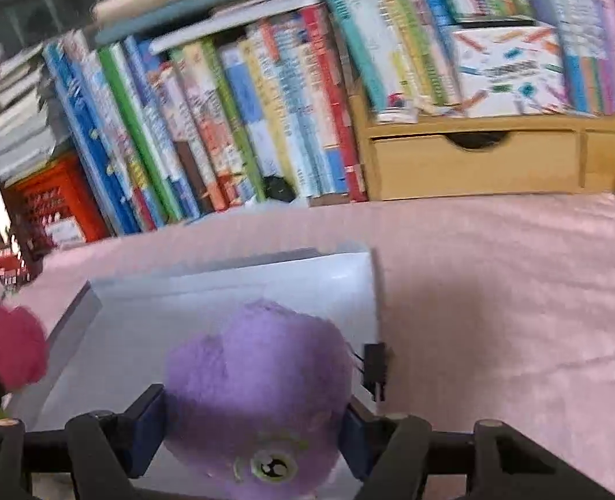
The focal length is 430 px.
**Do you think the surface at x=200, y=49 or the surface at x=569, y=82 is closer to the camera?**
the surface at x=569, y=82

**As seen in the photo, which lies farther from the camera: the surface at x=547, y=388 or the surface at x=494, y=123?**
the surface at x=494, y=123

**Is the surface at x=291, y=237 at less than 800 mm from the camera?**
yes

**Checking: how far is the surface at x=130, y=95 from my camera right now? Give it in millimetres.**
approximately 484 mm

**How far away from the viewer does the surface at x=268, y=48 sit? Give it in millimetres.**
approximately 449 mm

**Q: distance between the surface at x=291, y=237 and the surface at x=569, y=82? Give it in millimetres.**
approximately 363 mm

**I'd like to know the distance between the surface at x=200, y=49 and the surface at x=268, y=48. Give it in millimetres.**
approximately 80 mm

